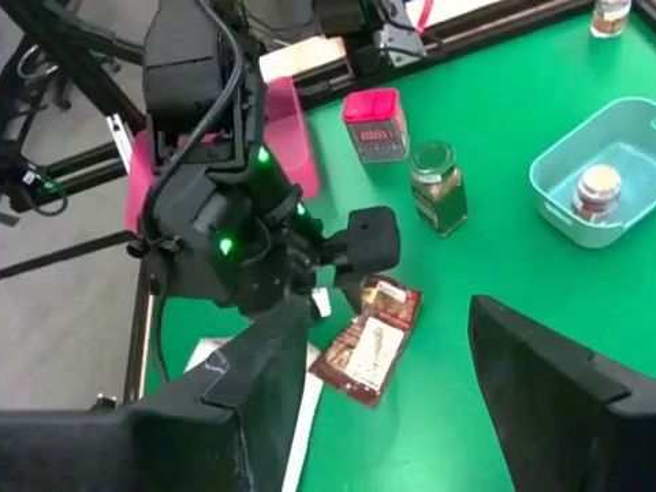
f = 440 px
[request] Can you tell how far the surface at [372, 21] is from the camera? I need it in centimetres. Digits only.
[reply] 58.3
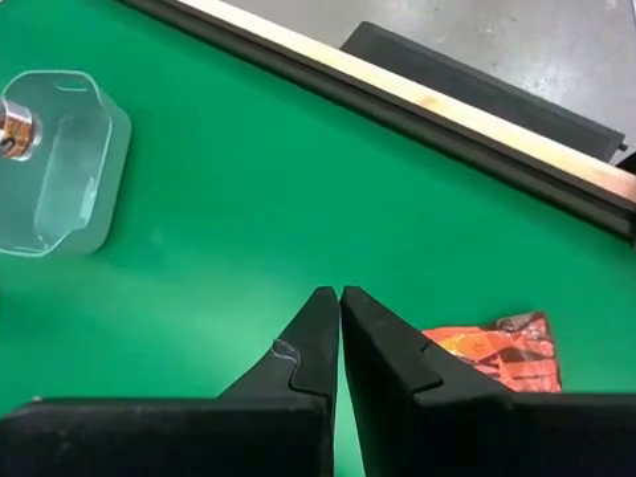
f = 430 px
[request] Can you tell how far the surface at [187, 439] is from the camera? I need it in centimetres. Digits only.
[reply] 3.4
